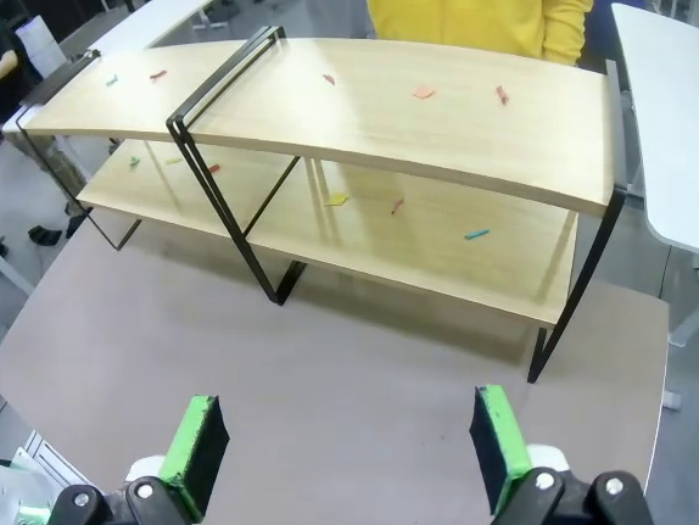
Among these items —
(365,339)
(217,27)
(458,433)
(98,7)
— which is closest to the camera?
(458,433)

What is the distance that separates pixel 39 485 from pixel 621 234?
1.876 meters

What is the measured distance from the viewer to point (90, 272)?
812 millimetres

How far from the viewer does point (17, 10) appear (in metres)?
2.863

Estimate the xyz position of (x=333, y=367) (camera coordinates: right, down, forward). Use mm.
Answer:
(-23, 148, 613)

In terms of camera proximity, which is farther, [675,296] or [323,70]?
[675,296]

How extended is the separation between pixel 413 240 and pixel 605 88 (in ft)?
0.912

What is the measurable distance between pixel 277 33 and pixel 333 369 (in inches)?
18.12

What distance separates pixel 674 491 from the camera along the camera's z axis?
888 mm

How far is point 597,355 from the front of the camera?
0.546 m

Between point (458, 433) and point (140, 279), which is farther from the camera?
point (140, 279)

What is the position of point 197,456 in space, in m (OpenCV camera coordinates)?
(-0.043, 0.055, 0.111)

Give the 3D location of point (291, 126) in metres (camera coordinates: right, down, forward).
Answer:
(-0.053, -0.126, 0.390)

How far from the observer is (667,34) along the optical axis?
1004 mm

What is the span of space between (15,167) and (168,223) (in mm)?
3226

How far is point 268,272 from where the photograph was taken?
0.735 m

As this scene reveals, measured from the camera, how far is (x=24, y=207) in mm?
2307

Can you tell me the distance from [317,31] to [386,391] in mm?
2570

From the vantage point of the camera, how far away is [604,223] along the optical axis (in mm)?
301

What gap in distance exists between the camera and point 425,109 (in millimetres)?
373

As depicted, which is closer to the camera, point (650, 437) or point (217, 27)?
point (650, 437)

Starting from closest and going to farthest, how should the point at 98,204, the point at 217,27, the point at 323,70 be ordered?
the point at 323,70 < the point at 98,204 < the point at 217,27

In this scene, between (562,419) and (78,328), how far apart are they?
83.7 centimetres
